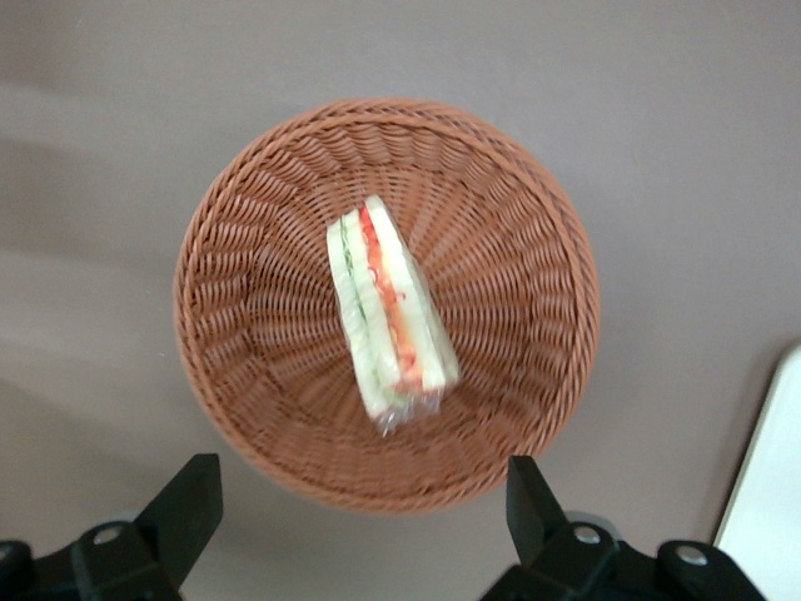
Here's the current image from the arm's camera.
Question: can u tell if the cream-beige tray near column 770, row 502 is left or right of gripper
Answer: right

Question: How should I move, left or right, to get my gripper in line with the round reddish-brown wicker basket near column 239, row 363?
Answer: left

Question: Based on the wrist camera, what up or down move of the end effector aligns it with the cream-beige tray near column 770, row 502?
Answer: 0.150 metres down

Question: Quick sanity check: is the sandwich near column 386, row 314 closer than 0.06 metres to the end effector tips? Reply YES or NO.
Answer: NO

Question: After a 0.1 metres push forward along its pointing axis, is the end effector still shy of the round reddish-brown wicker basket near column 239, row 363? Reply YES or NO.
Answer: YES

Question: Would a 0.12 metres advance of the TCP along its approach vector fall short of the cream-beige tray near column 770, row 502? Reply YES or NO.
Answer: YES

